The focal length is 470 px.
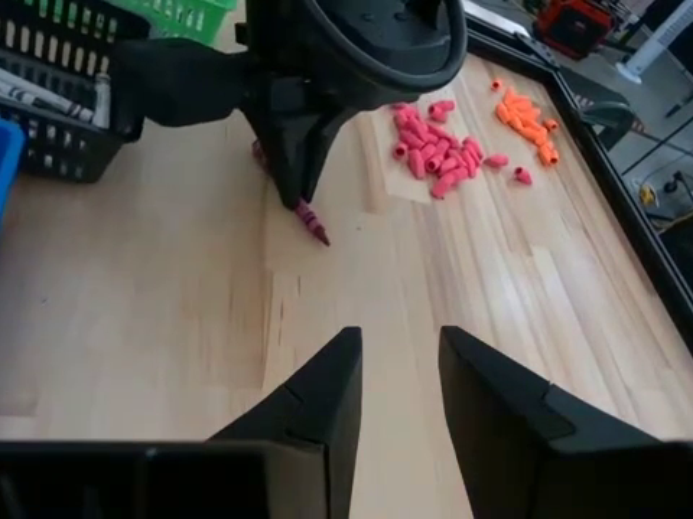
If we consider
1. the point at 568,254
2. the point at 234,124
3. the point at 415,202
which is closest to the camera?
the point at 234,124

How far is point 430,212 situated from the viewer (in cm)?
37.0

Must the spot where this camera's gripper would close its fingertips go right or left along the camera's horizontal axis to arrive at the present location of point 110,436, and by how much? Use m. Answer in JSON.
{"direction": "left", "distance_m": 0.111}

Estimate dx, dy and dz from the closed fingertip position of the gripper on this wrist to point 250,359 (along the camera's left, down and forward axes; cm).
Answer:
(6.2, 3.2, 12.9)

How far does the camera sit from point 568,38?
3345 mm

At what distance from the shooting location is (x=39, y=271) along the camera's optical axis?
8.74 inches

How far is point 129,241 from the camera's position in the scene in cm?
25.0

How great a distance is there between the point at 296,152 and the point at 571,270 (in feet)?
0.878

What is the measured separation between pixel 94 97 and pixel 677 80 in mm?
4846

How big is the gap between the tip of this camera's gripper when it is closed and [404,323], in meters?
0.187

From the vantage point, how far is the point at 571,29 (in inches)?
129.97

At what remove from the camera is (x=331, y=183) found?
1.121 feet

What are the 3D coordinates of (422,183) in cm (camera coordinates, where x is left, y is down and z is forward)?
(-6.3, -6.3, 38.8)

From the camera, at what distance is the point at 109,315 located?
223 mm

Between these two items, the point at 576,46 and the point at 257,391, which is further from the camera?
the point at 576,46

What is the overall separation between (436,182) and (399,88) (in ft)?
0.627

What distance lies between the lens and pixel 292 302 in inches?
10.57

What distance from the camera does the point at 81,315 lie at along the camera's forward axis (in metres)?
0.218

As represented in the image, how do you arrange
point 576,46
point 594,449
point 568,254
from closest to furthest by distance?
point 594,449
point 568,254
point 576,46

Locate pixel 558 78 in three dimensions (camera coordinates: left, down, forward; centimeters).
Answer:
(-28.8, -24.7, 62.6)

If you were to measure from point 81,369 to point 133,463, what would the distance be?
0.652 feet

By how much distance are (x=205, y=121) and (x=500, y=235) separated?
0.258m

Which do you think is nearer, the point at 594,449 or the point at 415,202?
the point at 594,449

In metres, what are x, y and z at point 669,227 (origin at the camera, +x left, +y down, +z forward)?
(-1.520, -0.153, 2.139)

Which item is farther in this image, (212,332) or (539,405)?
(212,332)

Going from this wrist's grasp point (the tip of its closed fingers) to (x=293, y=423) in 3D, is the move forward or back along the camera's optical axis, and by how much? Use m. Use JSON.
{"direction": "back", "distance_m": 0.047}

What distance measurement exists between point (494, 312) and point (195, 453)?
0.320 meters
